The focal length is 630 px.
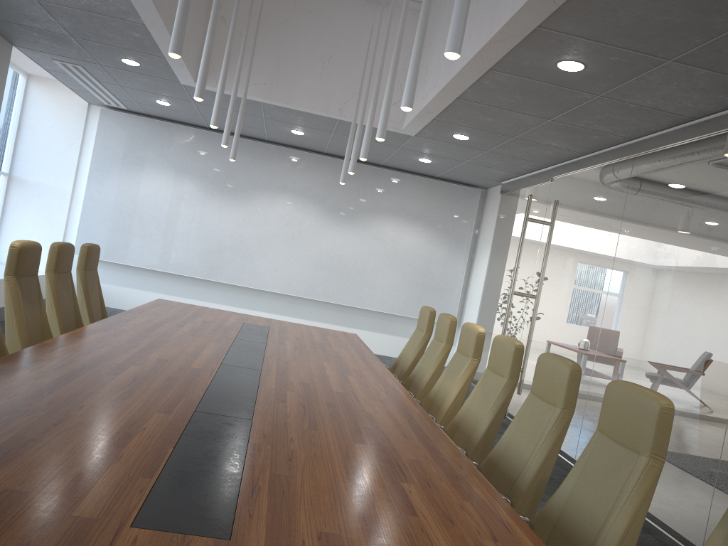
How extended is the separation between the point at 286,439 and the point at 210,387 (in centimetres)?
83

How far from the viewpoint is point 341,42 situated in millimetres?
7876

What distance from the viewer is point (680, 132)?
574cm

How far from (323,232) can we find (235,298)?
192 centimetres

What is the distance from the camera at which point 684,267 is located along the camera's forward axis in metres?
5.35

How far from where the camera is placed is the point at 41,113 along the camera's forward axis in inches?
410

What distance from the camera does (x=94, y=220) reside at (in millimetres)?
10424

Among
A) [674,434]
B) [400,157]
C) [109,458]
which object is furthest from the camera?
[400,157]

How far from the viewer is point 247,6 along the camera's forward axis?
771 centimetres

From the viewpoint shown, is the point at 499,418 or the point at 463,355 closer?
the point at 499,418

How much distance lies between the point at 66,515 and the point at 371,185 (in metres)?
9.62

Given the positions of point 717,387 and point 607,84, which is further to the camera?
point 607,84

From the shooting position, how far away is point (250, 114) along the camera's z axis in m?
8.88

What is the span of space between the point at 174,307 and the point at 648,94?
489cm

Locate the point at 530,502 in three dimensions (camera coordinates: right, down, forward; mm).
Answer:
(849, 1176, 3224)

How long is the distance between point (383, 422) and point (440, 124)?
16.0 feet

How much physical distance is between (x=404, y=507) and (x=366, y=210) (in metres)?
9.02

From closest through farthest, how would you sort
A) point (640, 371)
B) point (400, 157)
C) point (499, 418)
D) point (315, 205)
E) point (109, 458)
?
point (109, 458) < point (499, 418) < point (640, 371) < point (400, 157) < point (315, 205)

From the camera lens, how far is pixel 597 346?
6.51 m

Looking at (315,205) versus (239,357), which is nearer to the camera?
(239,357)

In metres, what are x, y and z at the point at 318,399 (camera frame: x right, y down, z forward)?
(-0.26, 0.72, 3.59)

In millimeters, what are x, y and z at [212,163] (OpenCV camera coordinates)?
(-2547, -1840, 10631)

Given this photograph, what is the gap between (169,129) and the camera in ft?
34.5
